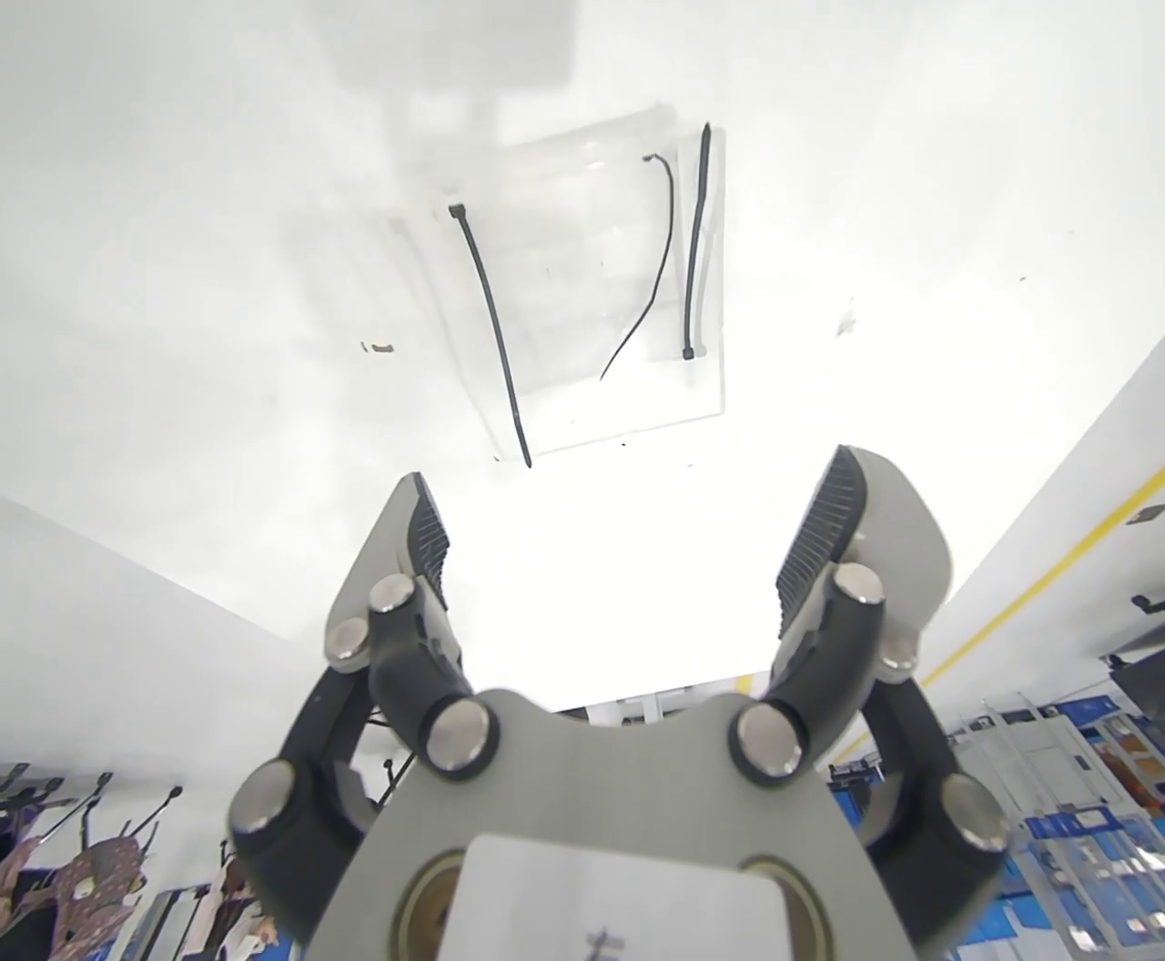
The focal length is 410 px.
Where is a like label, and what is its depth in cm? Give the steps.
Pixel: (602, 897)
Edges: (453, 897), (784, 897)
Span in pixels = 784 − 453 = 331 px
True span ≈ 3.6 cm
Distance from the camera = focal length × true span ÷ span in pixels = 410 × 3.6 ÷ 331 = 4.5 cm
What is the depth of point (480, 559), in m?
0.277
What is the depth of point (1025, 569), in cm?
189.5
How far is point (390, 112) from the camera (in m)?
0.120
